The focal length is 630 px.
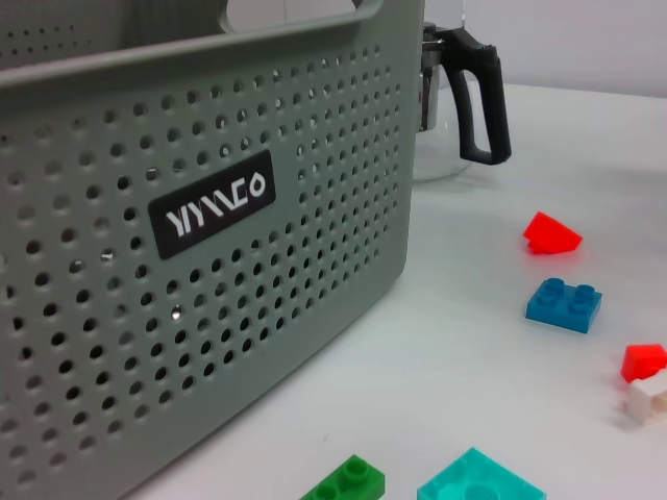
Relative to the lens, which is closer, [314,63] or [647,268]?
[314,63]

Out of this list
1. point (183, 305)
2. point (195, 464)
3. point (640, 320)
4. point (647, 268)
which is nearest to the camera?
point (183, 305)

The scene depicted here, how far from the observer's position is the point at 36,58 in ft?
1.351

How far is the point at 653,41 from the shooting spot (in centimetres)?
79.0

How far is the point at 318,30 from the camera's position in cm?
24.5

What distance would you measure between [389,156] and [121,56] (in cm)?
17.0

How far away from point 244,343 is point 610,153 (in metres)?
0.469

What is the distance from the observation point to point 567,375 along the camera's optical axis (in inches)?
11.84

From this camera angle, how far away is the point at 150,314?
0.705 feet

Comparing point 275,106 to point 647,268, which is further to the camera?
point 647,268

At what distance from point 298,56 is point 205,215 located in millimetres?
72

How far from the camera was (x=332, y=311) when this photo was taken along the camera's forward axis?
309mm

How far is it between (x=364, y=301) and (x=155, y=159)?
6.48 inches

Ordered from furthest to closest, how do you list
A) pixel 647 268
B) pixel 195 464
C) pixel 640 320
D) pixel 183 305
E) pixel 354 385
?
pixel 647 268, pixel 640 320, pixel 354 385, pixel 195 464, pixel 183 305

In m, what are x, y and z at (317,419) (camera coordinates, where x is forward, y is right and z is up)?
(0.279, -0.004, -0.072)

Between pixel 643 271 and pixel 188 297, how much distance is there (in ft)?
0.964

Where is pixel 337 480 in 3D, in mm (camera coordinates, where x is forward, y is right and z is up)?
(231, 3, -82)

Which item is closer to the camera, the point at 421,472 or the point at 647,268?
the point at 421,472

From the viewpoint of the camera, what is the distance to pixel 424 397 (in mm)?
290

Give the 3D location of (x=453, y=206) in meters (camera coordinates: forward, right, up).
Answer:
(0.495, 0.098, 0.037)

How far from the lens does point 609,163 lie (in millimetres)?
575

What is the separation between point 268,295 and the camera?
0.261 metres

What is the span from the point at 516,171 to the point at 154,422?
0.429 meters
